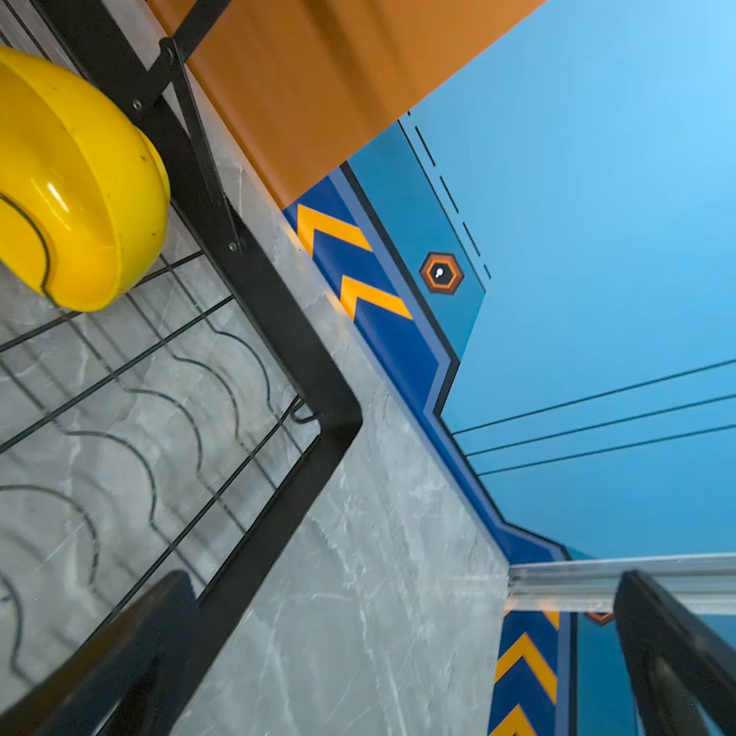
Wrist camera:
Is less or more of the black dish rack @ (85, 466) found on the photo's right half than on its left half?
less
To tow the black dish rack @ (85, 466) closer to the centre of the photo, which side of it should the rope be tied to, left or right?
right
